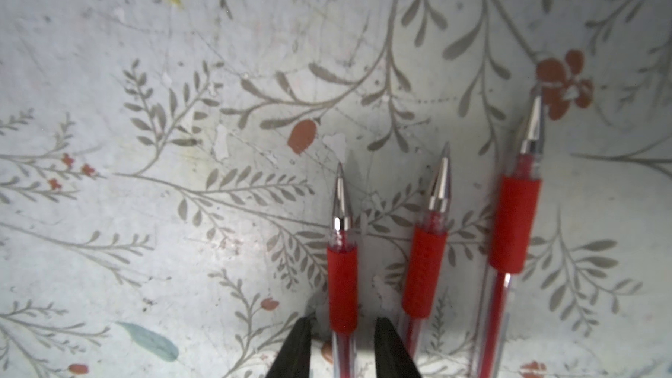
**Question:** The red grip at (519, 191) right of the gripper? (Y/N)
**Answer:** Y

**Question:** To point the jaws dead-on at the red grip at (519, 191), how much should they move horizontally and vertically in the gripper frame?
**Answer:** 0.052 m to the right; 0.054 m up

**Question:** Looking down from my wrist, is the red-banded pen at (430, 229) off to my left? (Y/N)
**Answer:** N

